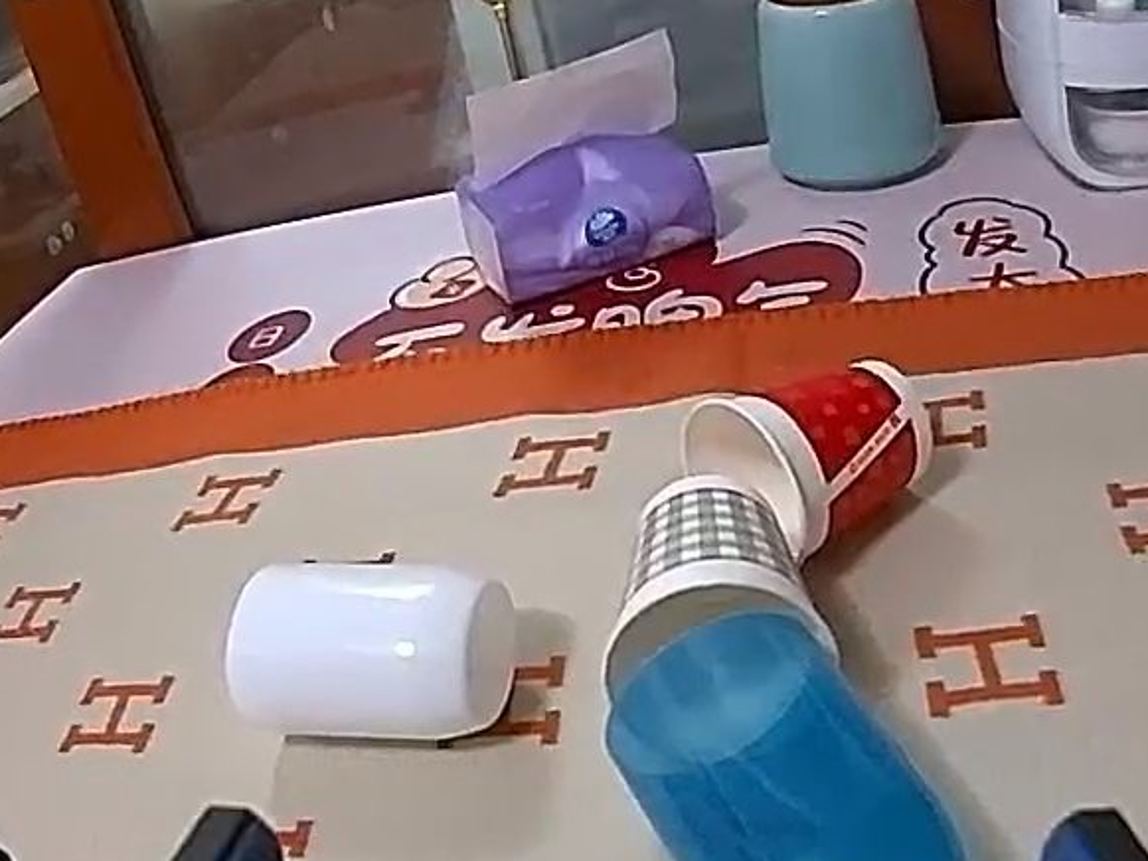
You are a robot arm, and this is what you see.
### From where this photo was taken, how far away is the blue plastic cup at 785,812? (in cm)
30.7

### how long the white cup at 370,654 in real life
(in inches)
4.1

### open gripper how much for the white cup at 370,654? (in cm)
6.2

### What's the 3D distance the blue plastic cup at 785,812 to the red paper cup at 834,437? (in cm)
17.1

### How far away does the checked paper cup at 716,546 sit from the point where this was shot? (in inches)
15.1

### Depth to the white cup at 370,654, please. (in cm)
40.1

